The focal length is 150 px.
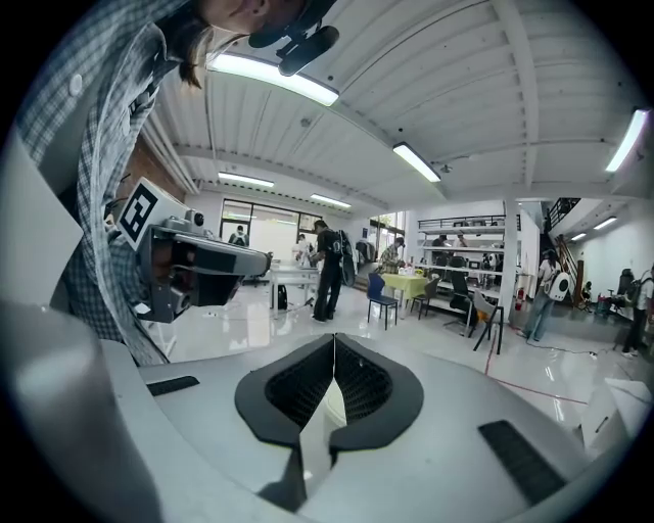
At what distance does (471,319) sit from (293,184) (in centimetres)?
496.7

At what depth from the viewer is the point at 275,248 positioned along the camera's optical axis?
199.67 inches

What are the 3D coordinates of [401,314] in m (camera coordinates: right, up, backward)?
(1.242, -0.976, -2.621)

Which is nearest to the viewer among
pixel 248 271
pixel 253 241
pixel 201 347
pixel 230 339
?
pixel 248 271

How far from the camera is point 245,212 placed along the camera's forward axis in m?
4.472

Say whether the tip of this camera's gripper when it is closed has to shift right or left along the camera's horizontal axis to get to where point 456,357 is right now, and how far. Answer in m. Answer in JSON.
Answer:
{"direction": "right", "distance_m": 1.427}

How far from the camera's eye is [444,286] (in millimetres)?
2840

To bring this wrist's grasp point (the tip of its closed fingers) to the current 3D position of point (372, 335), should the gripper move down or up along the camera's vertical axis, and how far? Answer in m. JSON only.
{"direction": "down", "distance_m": 0.971}

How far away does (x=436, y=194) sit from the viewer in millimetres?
3313

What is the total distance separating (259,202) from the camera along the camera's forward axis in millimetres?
4622

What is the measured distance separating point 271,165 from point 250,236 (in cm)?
261.9

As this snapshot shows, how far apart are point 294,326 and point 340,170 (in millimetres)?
3044

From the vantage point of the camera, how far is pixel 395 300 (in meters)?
2.299

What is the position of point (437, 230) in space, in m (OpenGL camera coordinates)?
(2.283, 0.666, -2.975)

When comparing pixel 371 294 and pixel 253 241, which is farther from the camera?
pixel 253 241

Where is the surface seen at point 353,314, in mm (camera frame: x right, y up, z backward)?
(369, -988, -2766)

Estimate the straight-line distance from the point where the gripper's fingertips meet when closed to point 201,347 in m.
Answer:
1.946

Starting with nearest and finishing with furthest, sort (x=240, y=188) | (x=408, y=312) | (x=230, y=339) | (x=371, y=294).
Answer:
(x=230, y=339) → (x=371, y=294) → (x=408, y=312) → (x=240, y=188)

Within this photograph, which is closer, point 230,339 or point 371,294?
point 230,339

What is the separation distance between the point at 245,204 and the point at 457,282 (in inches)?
227.33

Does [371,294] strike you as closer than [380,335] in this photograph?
No

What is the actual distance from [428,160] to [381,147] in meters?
0.902

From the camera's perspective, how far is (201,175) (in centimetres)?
304.0

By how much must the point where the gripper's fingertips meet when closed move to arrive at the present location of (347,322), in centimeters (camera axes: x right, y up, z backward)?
(24.5, -93.5, -227.3)

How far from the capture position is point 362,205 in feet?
15.742

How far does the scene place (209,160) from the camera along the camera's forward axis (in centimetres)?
243.6

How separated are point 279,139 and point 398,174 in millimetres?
2313
